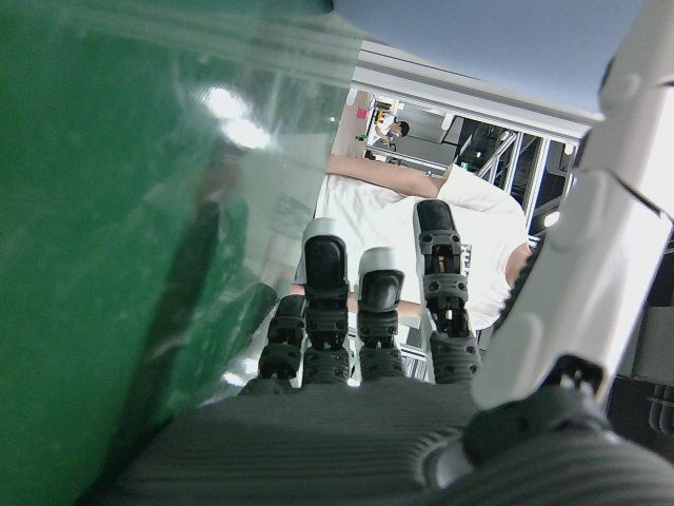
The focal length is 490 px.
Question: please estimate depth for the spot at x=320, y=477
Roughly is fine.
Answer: It's 9cm away.

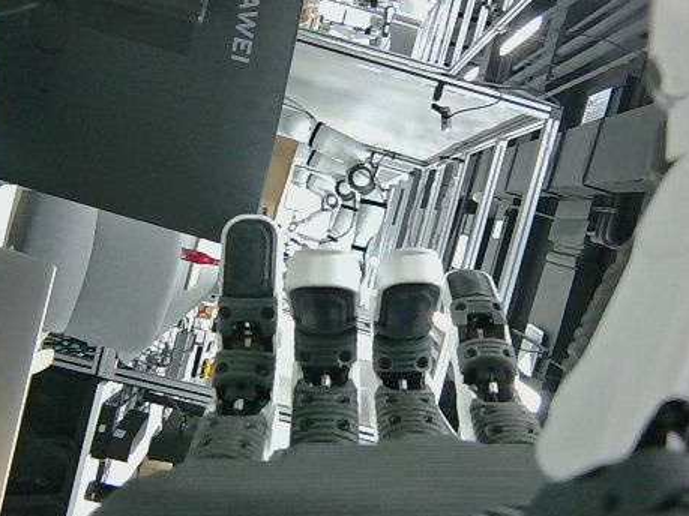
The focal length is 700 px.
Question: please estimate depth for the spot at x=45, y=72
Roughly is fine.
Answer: It's 73cm away.

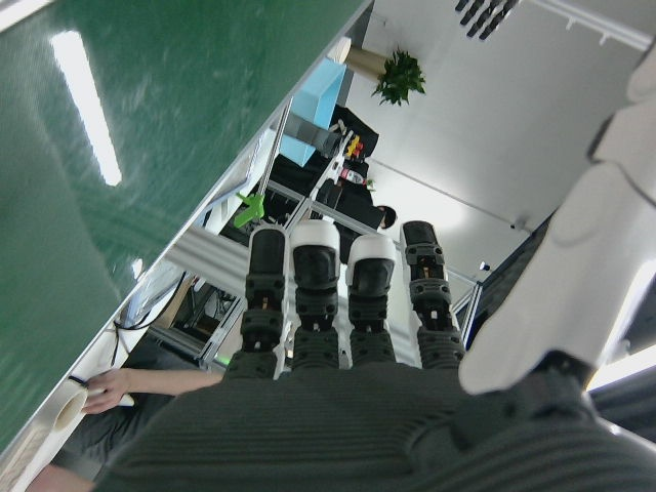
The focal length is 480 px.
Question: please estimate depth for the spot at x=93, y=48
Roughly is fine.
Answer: It's 25cm away.

